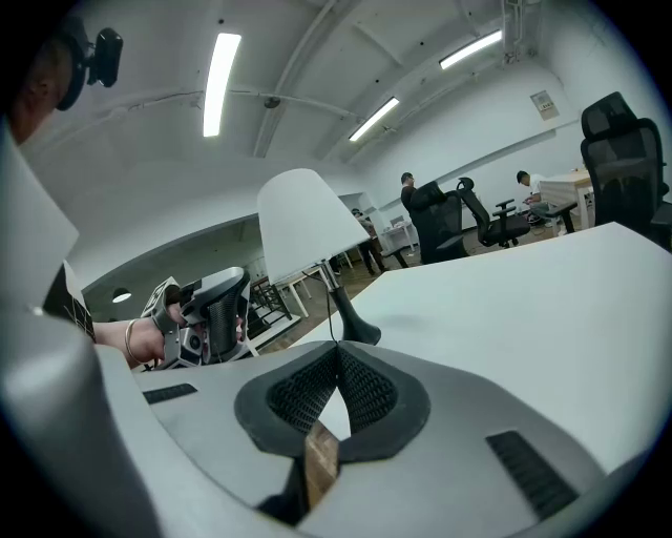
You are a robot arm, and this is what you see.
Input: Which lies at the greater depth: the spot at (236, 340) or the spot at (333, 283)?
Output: spot at (333, 283)
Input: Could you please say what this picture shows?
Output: It shows a fisheye view from a gripper beside a white table with a table lamp on it, in a room with office chairs and a few people.
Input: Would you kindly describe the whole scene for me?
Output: A gripper with dark, textured fingers is in the foreground, next to a white table where a lamp with a white shade and a dark base stands. On the left, a person's hand wearing a bracelet holds another hand-held device. Behind the table are black office chairs, desks and a few people in a white-walled room with long ceiling lights.
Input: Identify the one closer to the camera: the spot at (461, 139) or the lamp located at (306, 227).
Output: lamp located at (306, 227)
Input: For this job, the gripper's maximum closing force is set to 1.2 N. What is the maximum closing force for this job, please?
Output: The maximum closing force is set to 1.2 N.
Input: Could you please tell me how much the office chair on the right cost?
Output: Sorry, the photo can't show its price.
